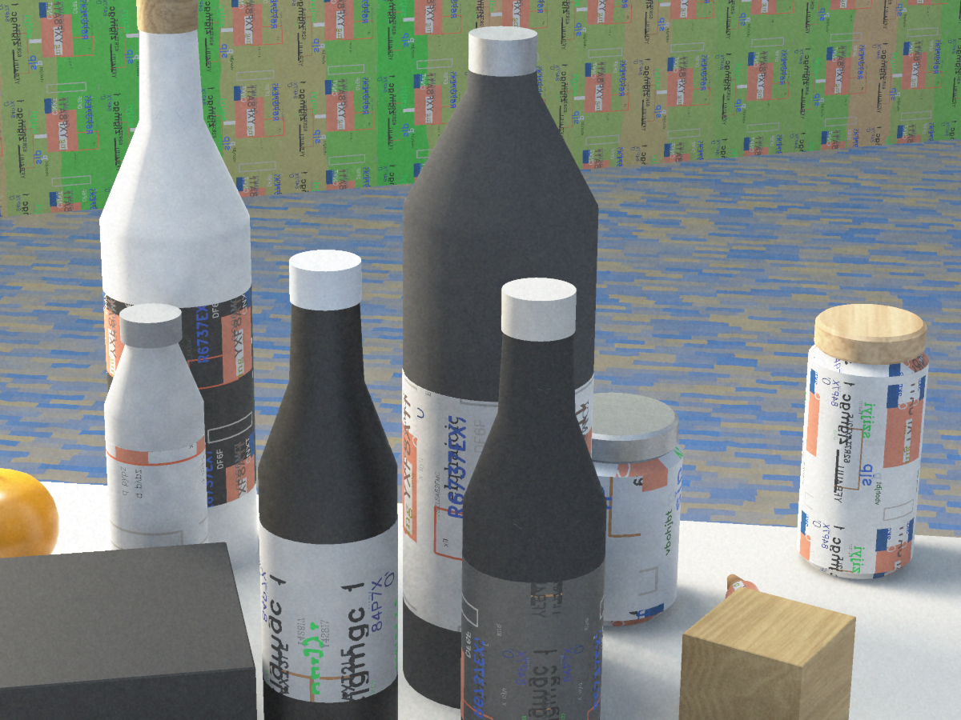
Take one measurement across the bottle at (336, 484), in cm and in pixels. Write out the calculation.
Real span: about 5.9 cm
Opposite edges: (258, 484), (396, 484)
Span in the image = 396 - 258 = 138 px
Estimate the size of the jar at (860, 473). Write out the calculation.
Real span: about 14.4 cm
Opposite edges: (854, 578), (872, 304)
Span in the image = sqrt((872 - 854)^2 + (578 - 304)^2) = 275 px
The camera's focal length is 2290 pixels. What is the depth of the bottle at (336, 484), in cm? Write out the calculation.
Depth = focal length * real span / span in the image = 2290 * 5.9 / 138 = 97.9 cm
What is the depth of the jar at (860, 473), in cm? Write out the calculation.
Depth = focal length * real span / span in the image = 2290 * 14.4 / 275 = 119.9 cm
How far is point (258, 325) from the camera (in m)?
3.55
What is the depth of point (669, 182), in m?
4.35
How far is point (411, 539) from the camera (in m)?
1.06
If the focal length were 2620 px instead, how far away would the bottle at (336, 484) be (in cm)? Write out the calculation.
Depth = focal length * real span / span in the image = 2620 * 5.9 / 138 = 112.0 cm
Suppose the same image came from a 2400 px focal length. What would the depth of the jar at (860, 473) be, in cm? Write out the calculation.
Depth = focal length * real span / span in the image = 2400 * 14.4 / 275 = 125.7 cm
